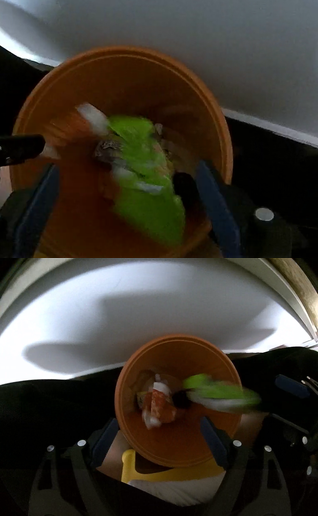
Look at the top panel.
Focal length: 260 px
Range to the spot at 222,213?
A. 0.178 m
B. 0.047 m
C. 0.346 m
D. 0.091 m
D
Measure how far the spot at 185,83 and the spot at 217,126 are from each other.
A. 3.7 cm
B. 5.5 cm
B
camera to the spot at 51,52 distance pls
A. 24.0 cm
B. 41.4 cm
B
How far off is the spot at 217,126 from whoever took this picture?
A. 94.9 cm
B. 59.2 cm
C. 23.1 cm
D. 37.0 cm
C
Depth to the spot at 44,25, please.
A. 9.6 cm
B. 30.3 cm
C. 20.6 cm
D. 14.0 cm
B
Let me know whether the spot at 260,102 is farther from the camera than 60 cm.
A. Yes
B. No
B
